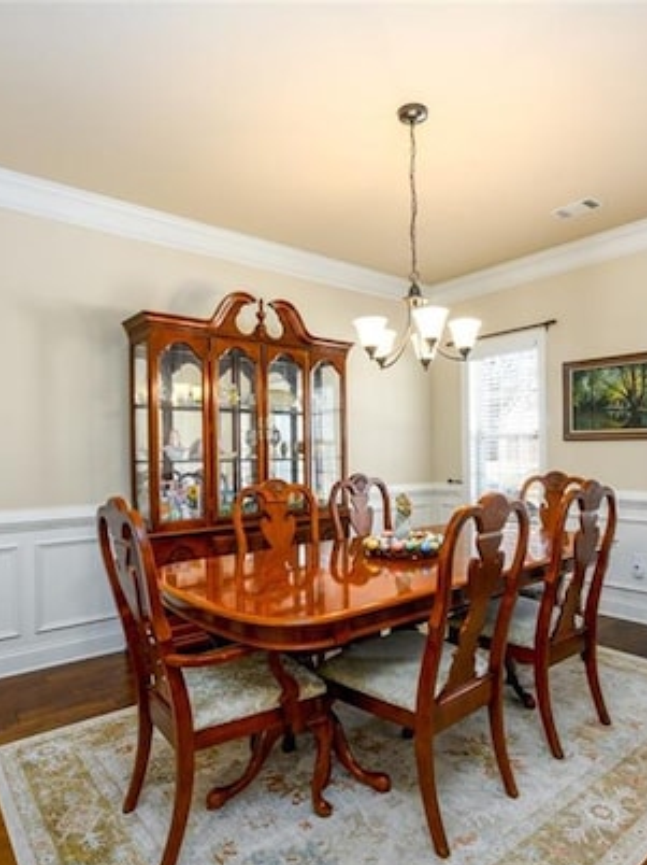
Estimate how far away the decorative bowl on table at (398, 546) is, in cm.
254.1
